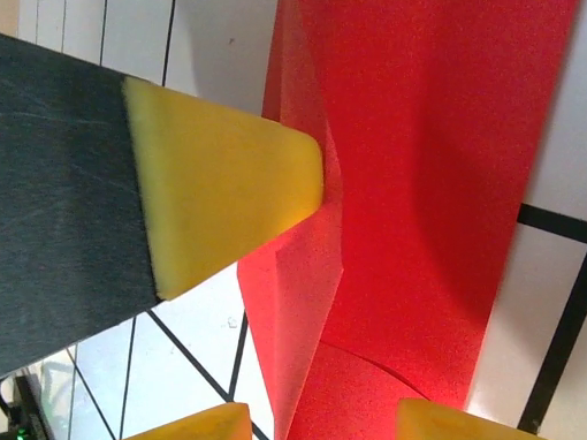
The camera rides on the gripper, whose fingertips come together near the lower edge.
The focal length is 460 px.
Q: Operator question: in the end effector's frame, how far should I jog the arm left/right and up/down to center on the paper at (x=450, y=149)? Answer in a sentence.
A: It's 2.9 cm right and 4.8 cm up.
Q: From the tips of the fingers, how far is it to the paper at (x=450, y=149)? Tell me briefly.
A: 6.6 cm away.
